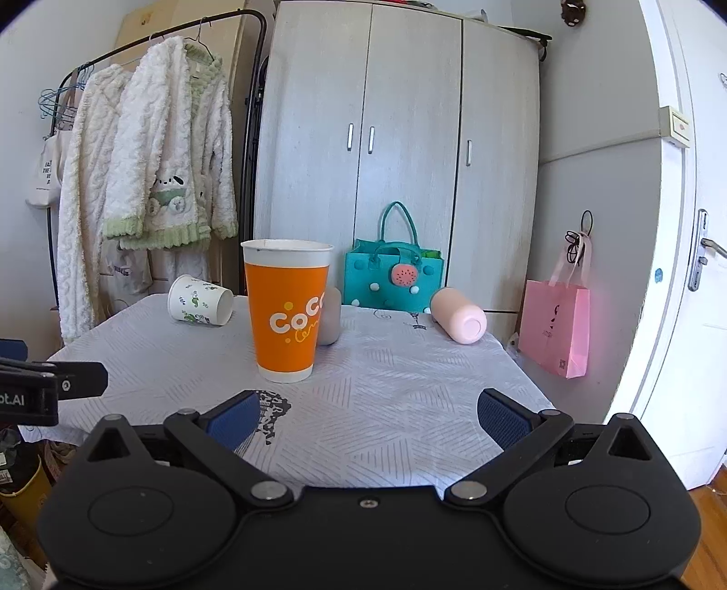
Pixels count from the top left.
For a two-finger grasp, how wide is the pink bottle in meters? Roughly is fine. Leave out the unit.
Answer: 0.05
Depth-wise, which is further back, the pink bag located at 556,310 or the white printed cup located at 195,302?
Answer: pink bag
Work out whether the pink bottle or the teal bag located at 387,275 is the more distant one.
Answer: teal bag
